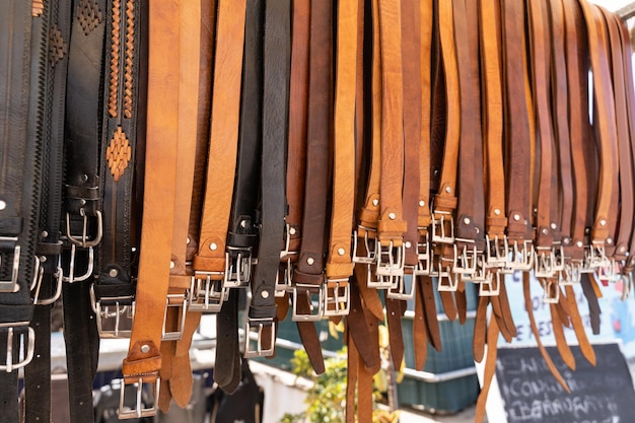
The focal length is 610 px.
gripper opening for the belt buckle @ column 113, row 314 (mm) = 63
